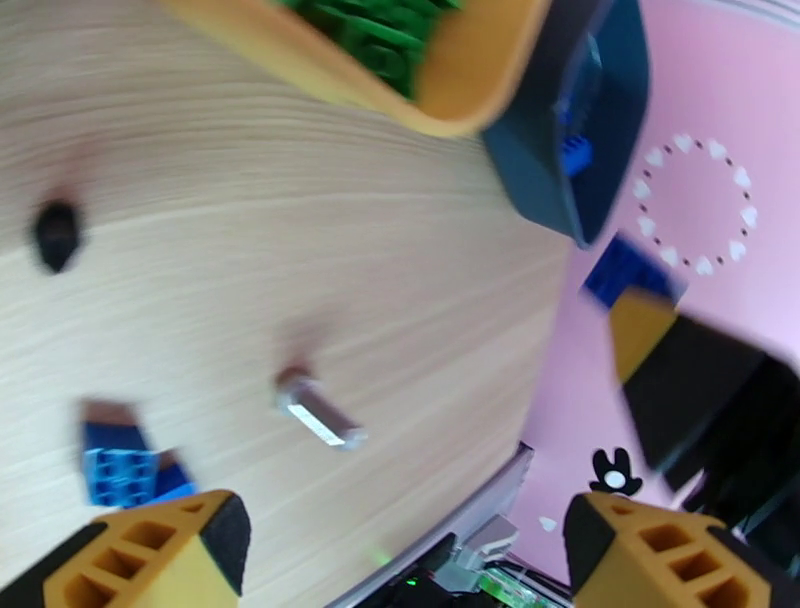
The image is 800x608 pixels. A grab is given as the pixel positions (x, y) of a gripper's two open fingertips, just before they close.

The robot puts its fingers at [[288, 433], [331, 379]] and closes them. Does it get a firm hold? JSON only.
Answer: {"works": true}

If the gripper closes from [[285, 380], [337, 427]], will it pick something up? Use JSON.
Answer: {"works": true}

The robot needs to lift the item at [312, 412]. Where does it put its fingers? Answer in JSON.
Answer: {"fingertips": [[283, 442], [341, 373]]}

